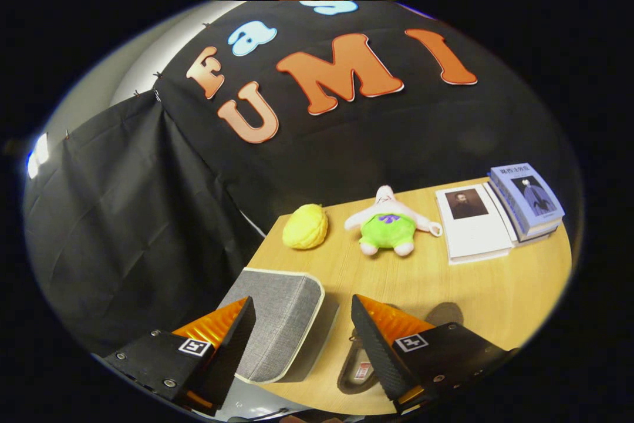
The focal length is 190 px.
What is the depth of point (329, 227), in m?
0.702
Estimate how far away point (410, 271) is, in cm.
39.7
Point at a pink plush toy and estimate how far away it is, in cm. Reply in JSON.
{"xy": [391, 224], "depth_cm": 42.4}
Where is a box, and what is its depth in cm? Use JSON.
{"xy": [279, 323], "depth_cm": 26.4}
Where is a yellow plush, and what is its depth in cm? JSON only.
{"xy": [306, 225], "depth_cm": 61.5}
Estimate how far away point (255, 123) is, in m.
0.747
